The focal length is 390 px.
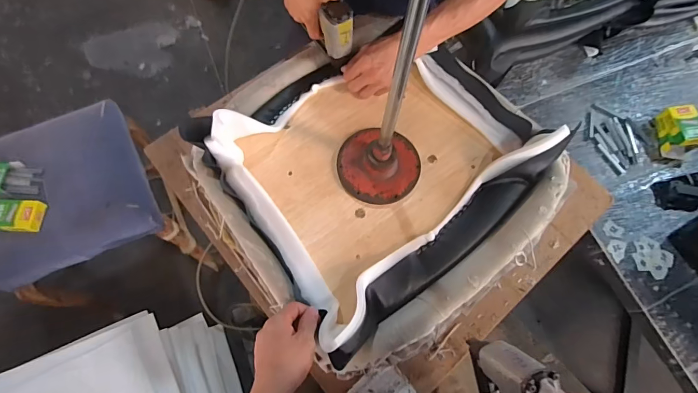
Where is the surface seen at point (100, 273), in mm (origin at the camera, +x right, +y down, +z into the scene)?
(-1007, 313, 1590)

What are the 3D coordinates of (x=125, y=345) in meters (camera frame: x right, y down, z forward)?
(-0.553, 0.369, 0.970)

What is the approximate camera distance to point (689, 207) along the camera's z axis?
1.02 metres

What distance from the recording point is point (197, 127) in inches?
25.24

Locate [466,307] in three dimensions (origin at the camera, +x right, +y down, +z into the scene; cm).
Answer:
(19.6, 18.6, 65.3)

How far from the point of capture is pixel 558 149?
65.3cm

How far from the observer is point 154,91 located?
2105mm

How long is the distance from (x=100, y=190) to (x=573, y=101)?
1391mm

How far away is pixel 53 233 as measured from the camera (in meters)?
1.07

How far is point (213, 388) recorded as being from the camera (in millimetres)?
1191

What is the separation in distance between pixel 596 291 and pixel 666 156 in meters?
0.71

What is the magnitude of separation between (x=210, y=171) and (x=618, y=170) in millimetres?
1064

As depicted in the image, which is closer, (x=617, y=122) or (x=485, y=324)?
(x=485, y=324)

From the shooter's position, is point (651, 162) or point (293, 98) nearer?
point (293, 98)

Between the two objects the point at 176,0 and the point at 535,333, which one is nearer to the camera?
the point at 535,333

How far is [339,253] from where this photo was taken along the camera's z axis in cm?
64.6

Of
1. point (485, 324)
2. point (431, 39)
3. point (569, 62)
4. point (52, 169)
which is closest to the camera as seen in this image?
point (485, 324)

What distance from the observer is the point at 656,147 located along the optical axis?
43.93 inches

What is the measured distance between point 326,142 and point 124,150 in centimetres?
70.5

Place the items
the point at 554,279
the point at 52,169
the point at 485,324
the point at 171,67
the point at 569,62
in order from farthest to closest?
1. the point at 171,67
2. the point at 554,279
3. the point at 569,62
4. the point at 52,169
5. the point at 485,324

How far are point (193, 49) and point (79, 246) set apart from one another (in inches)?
55.87

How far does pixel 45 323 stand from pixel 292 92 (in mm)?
1496

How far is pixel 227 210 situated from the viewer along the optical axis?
63.9 centimetres
